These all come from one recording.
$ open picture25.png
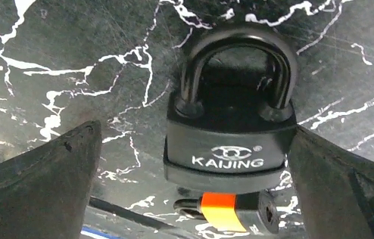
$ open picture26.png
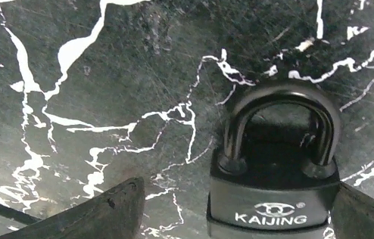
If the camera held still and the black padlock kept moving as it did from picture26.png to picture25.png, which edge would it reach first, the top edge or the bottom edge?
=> the top edge
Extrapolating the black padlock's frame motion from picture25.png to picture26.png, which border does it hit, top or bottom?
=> bottom
